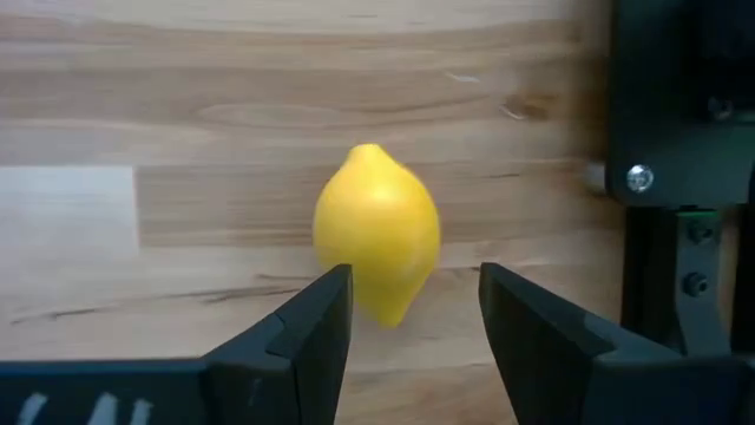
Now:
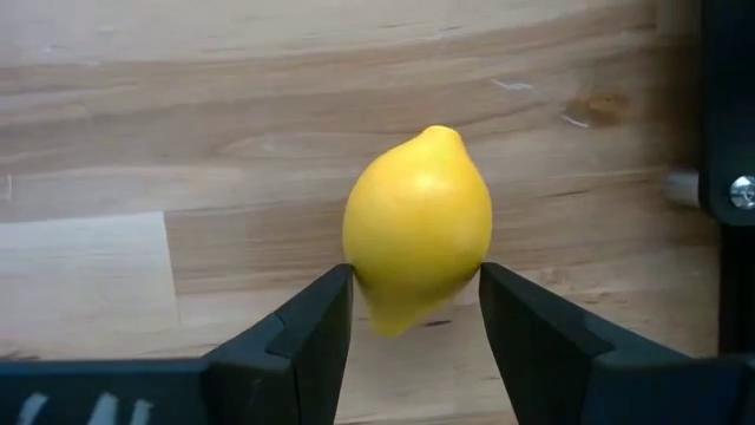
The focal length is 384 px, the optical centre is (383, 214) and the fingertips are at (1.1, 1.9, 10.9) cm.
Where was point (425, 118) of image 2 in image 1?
[386, 100]
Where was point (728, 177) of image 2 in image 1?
[626, 166]
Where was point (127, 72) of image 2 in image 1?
[111, 32]
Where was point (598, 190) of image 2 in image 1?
[529, 175]
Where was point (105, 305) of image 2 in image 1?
[68, 253]
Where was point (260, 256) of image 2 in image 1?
[229, 214]
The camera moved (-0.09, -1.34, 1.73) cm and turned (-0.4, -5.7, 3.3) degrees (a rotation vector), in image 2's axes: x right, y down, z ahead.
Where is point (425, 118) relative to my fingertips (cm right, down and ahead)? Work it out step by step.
Same point in image 1: (386, 100)
Lens distortion: small
Without the rotation = (386, 100) rotated by (0.4, 5.7, -3.3) degrees = (418, 95)
Disparity in y = 95 - 118 = -23 px
Pixels from centre = 95 - 214 = -119 px
Depth = (focal length * move down - pixels from centre * move ahead) / disparity = (384 * (-1.34) - (-119) * 1.73) / (-23) = (-514.56 - (-205.87)) / (-23) = -308.69 / (-23) = 13.4 cm
Right of the camera = (x - centre x) * depth / focal length = (425 - 383) * 13.4 / 384 = 1.5 cm
Down from the camera = (y - centre y) * depth / focal length = (118 - 214) * 13.4 / 384 = -3.4 cm
Offset = (right, down, depth) - fingertips = (1.5, -3.4, 13.4) - (1.1, 1.9, 10.9) = (0.4, -5.3, 2.5) cm
Is that point where the fingertips would close? no
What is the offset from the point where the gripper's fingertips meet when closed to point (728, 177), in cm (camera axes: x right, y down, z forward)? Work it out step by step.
Same point in image 1: (626, 166)
Lens distortion: small
Without the rotation = (626, 166) rotated by (0.4, 5.7, -3.3) degrees = (680, 144)
Disparity in x = 680 - 728 = -48 px
Pixels from centre = 680 - 383 = 297 px
Depth = (focal length * move right - pixels from centre * move ahead) / disparity = (384 * (-0.09) - 297 * 1.73) / (-48) = (-34.56 - 513.81) / (-48) = -548.37 / (-48) = 11.4 cm
Right of the camera: about 10.4 cm
Down from the camera: about -1.1 cm
Offset = (right, down, depth) - fingertips = (10.4, -1.1, 11.4) - (1.1, 1.9, 10.9) = (9.3, -3.0, 0.5) cm
Is that point where the fingertips would close? no
